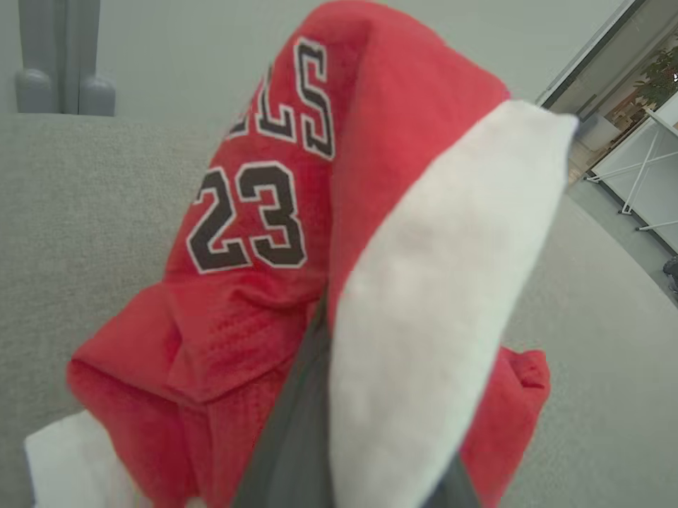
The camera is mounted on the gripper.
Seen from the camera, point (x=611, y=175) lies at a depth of 327 cm.
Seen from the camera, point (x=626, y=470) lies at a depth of 27 cm.
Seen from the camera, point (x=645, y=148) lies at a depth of 303 cm.
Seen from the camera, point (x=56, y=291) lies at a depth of 17 cm.
